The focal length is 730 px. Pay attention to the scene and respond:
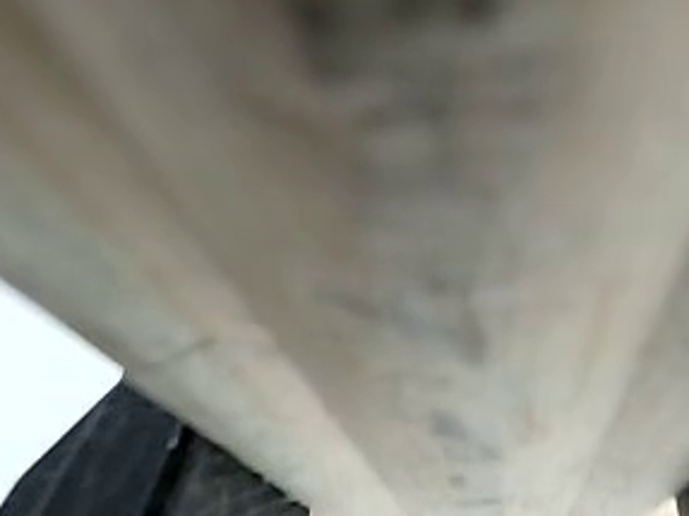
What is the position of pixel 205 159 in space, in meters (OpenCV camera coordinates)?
(-0.007, -0.005, 0.041)

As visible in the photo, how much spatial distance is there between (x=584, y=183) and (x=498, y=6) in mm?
12

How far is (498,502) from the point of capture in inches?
2.88

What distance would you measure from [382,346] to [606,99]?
0.083 ft

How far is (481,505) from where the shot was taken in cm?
7.4

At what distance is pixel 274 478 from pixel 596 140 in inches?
2.13

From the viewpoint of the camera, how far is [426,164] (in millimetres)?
38

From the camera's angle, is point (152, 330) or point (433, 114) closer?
point (433, 114)

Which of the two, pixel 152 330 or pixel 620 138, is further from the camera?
pixel 152 330

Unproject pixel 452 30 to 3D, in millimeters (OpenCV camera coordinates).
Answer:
(5, -10, 32)

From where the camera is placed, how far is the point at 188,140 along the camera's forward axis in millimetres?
40

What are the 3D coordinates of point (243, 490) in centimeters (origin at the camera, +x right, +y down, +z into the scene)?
(-0.9, 2.2, 7.6)

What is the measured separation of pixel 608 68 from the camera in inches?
1.28

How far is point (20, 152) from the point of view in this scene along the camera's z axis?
1.69 inches

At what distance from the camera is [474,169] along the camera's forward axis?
38 mm

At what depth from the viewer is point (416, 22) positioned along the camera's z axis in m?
0.032

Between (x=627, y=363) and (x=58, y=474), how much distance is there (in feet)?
0.162

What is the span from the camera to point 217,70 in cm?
3.7

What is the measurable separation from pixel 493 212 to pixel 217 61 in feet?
0.053
